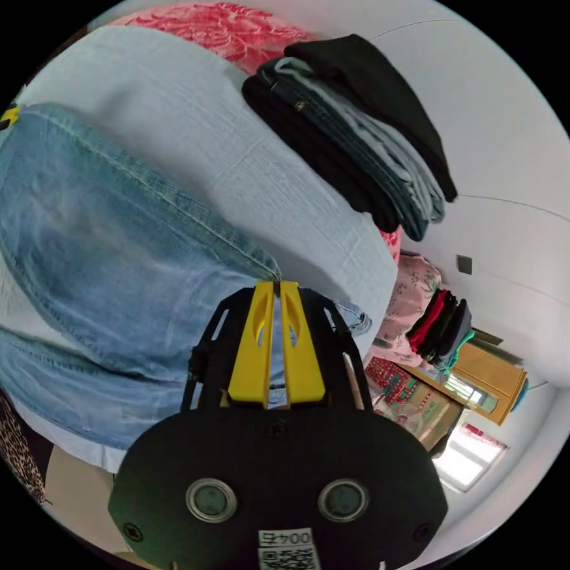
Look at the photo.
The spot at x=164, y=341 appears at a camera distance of 9 in.
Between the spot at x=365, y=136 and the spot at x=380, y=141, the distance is 1 in.
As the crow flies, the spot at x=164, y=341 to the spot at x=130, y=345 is 2 in.
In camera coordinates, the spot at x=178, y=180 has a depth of 7 in.
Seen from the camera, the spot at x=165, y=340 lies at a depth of 9 in.
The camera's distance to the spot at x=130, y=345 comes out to 7 in.
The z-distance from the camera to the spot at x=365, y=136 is 8 in.
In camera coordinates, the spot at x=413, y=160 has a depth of 8 in.
